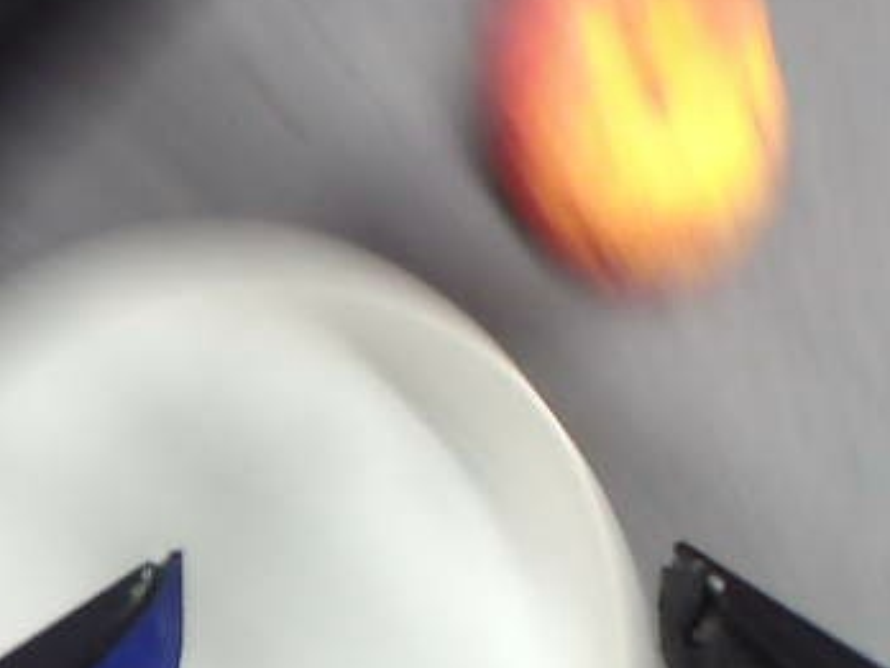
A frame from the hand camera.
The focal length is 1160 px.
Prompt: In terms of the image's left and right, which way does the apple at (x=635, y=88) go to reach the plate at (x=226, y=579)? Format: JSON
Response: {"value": "left"}

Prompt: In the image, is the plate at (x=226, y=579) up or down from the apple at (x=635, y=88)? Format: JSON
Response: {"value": "down"}

